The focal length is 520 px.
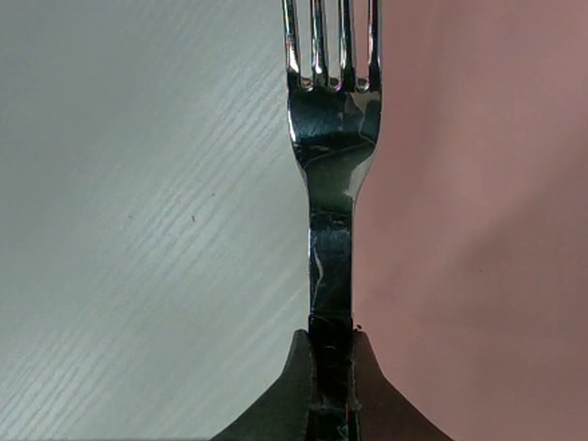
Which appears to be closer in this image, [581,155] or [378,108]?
[378,108]

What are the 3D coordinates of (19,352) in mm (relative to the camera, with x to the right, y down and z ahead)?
(-125, 61, 247)

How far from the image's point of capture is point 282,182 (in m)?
0.20

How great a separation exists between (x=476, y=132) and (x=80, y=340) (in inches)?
7.38

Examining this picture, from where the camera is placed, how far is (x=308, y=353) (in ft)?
0.36

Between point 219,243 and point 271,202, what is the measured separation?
28 mm

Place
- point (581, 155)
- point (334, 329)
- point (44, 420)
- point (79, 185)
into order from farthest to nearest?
point (44, 420) → point (79, 185) → point (581, 155) → point (334, 329)

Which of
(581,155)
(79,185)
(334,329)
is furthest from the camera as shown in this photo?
(79,185)

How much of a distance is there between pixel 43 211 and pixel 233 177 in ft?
0.28

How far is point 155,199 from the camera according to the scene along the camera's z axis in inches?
8.41

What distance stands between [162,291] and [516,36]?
165 mm

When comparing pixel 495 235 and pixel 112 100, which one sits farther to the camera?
pixel 112 100

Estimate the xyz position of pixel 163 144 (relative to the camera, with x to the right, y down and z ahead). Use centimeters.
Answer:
(-5.0, -2.9, 20.8)

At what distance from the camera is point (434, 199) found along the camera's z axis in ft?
0.61

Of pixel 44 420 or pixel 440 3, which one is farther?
pixel 44 420

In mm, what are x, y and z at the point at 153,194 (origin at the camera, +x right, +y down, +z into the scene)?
(-55, -10, 214)

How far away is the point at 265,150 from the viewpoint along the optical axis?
198 mm

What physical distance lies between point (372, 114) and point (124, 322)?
5.92 inches

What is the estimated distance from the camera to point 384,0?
0.18 m

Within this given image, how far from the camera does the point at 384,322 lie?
19.9 cm

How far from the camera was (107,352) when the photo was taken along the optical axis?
23.5 cm

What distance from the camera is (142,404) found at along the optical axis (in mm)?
236

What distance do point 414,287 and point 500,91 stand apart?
0.08 metres
